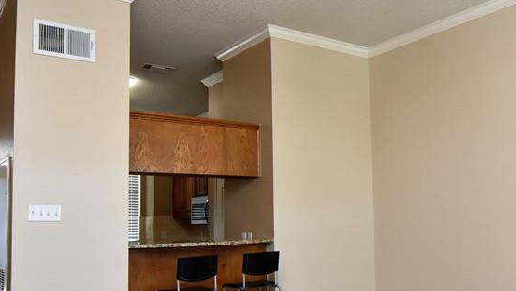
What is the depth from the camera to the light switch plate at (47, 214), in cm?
353.8
